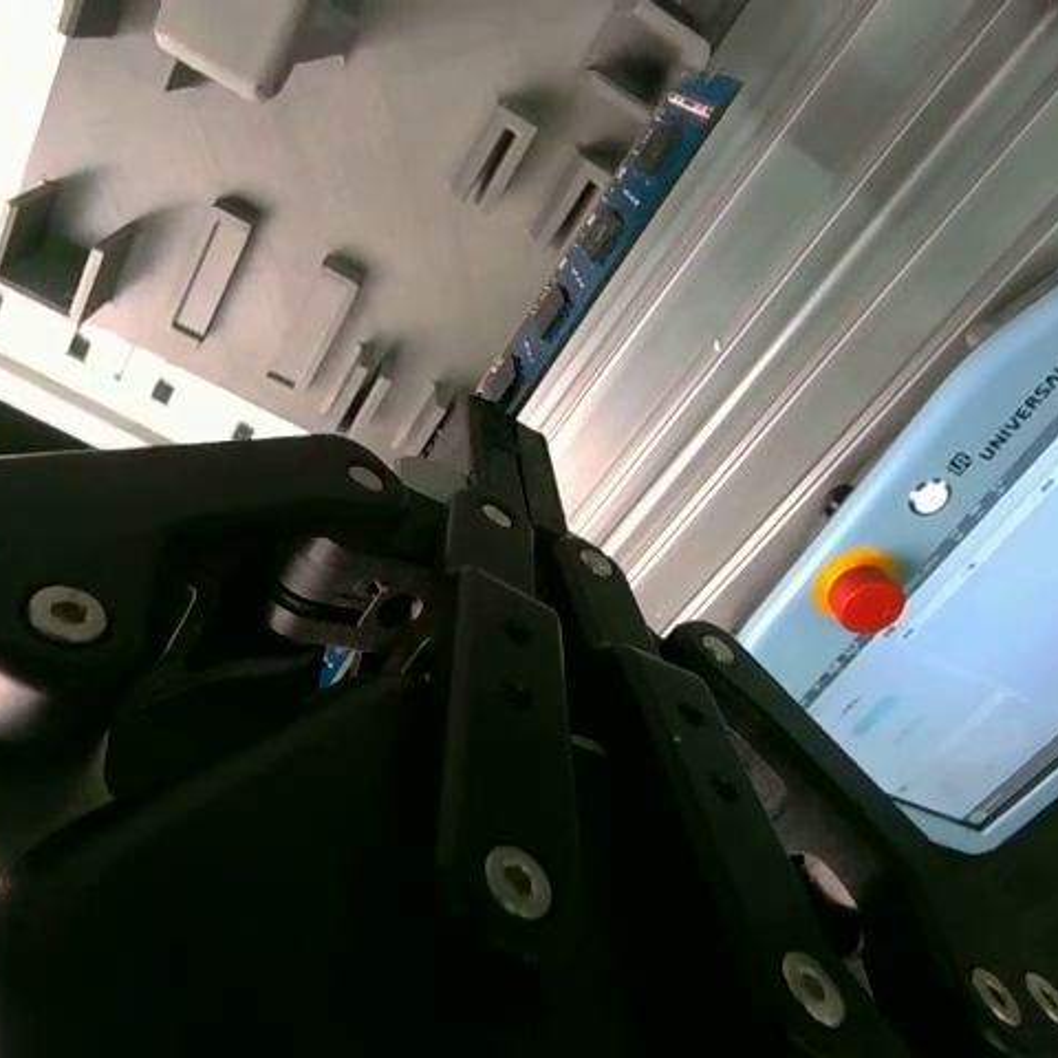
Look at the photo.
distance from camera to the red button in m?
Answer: The distance from the camera to the red button is 0.368m.
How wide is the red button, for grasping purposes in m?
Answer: From the image, the width of the red button is estimated at 0.030m.
